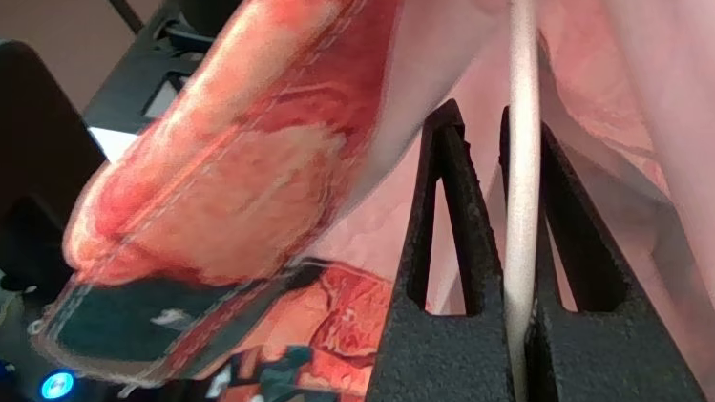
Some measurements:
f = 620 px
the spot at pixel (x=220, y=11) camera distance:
53.4 cm
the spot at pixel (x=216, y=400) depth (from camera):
41.2 cm
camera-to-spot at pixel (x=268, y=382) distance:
38.3 cm
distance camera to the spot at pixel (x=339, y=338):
36.4 cm
